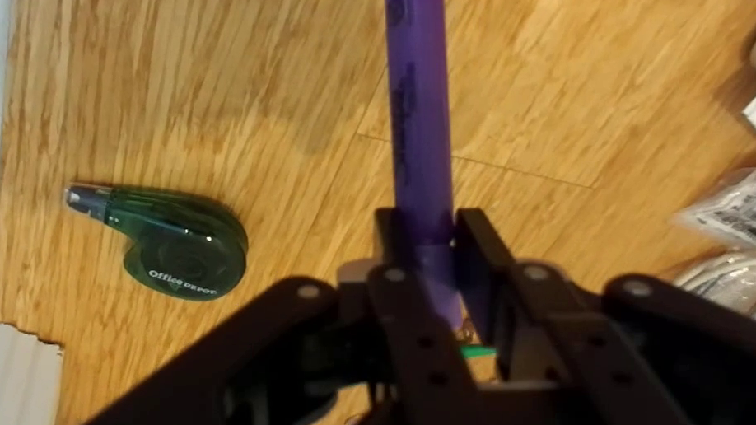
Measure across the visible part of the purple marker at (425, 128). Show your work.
Actual span ≈ 1.6 cm
Opposite edges: (391, 131), (449, 127)
Span in pixels = √((449 − 391)² + (131 − 127)²) = 58 px
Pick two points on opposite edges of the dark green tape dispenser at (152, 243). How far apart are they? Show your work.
Actual span ≈ 4.6 cm
Opposite edges: (145, 285), (162, 189)
Span in pixels = √((162 − 145)² + (285 − 189)²) = 97 px
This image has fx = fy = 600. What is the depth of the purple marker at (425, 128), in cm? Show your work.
Depth = focal length × actual span ÷ span in pixels = 600 × 1.6 ÷ 58 = 16.6 cm
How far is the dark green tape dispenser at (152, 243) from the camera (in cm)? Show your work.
Depth = focal length × actual span ÷ span in pixels = 600 × 4.6 ÷ 97 = 28.5 cm
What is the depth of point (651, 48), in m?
0.265
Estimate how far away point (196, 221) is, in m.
0.262
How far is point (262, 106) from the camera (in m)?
0.252
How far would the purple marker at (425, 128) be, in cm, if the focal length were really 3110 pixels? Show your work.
Depth = focal length × actual span ÷ span in pixels = 3110 × 1.6 ÷ 58 = 85.8 cm
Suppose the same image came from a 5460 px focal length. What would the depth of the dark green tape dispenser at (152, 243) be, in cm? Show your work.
Depth = focal length × actual span ÷ span in pixels = 5460 × 4.6 ÷ 97 = 258.9 cm
